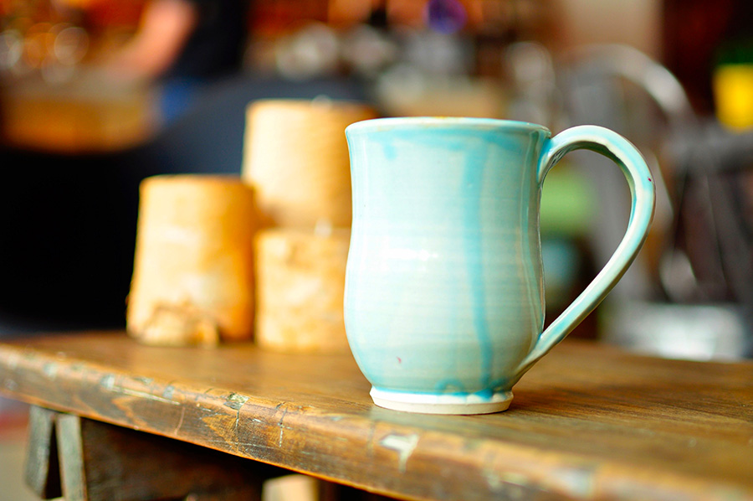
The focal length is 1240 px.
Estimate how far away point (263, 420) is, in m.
0.501
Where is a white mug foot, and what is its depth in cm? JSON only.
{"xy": [441, 402], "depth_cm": 49.5}
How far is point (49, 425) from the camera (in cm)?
65.7
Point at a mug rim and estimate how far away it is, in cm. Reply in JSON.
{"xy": [443, 123], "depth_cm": 49.6}
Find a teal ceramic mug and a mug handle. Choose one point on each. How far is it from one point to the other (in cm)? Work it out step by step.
Teal ceramic mug: pixel (462, 255), depth ≈ 49.6 cm
Mug handle: pixel (629, 239), depth ≈ 49.2 cm
Offset in the image plane ≈ 6.7 cm
Depth offset = 49.6 - 49.2 = 0.4 cm
Total distance = √(offset in the image plane² + depth offset²) = √(6.7² + 0.4²) = 6.7 cm
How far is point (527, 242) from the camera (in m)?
0.511
